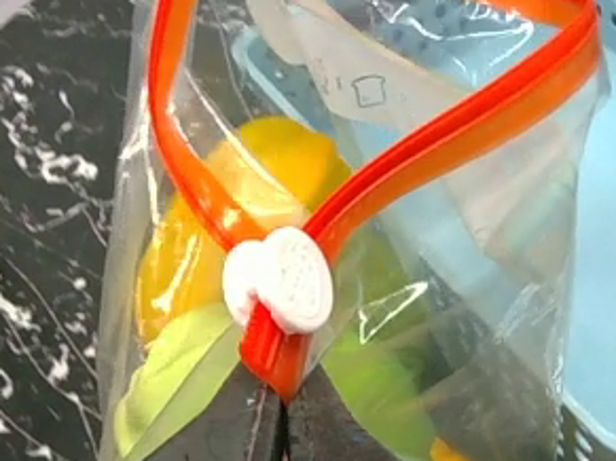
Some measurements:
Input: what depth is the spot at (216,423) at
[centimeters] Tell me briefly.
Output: Approximately 10.3cm.
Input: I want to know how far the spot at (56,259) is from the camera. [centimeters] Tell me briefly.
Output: Depth: 48.0cm.
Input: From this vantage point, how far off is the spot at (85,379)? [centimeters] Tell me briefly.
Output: 42.1cm.
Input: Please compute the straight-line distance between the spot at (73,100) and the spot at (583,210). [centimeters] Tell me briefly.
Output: ~34.8cm
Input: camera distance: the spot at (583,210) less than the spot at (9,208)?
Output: yes
